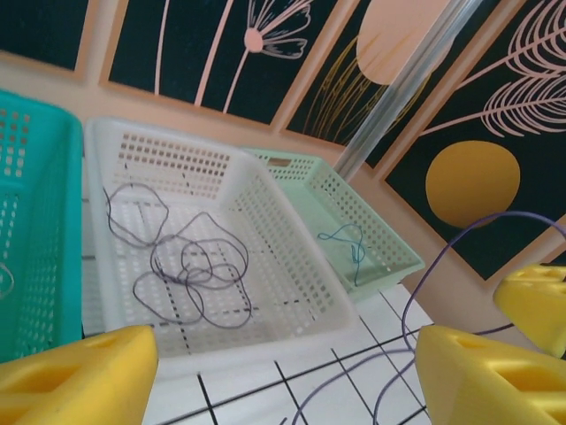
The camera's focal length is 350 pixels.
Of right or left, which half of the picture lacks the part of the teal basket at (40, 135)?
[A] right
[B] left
A
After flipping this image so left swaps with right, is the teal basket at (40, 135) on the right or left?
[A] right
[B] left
A
